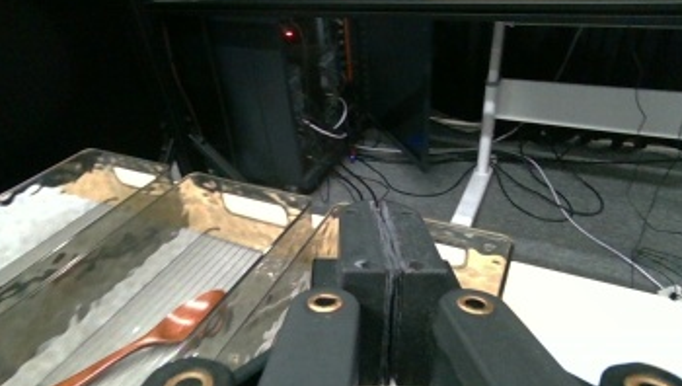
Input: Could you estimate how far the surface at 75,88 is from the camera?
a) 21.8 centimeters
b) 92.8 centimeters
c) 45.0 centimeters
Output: b
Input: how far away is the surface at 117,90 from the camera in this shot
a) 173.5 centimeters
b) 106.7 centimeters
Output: b
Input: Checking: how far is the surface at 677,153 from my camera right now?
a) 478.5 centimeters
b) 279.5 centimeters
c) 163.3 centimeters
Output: c
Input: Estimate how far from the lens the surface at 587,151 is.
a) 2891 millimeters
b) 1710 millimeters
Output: b
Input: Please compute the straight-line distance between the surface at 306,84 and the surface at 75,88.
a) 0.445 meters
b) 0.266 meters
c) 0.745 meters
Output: c
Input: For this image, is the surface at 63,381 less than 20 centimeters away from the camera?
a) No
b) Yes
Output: a
